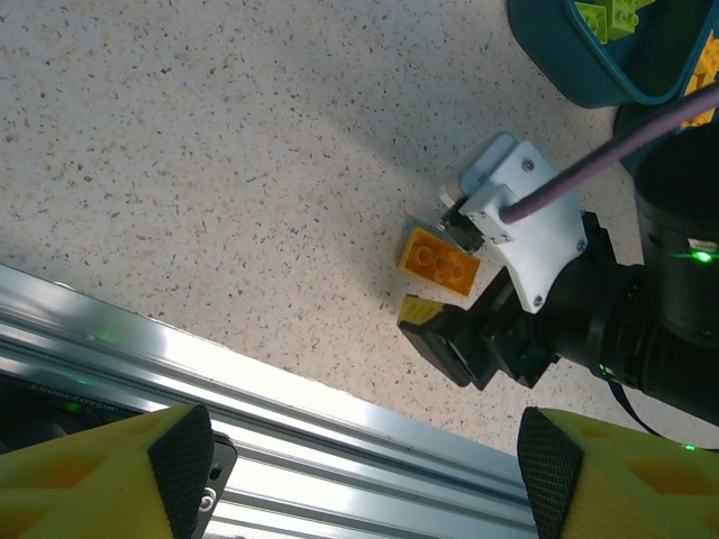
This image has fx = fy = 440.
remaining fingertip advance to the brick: 0.222 m
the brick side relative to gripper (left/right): Right
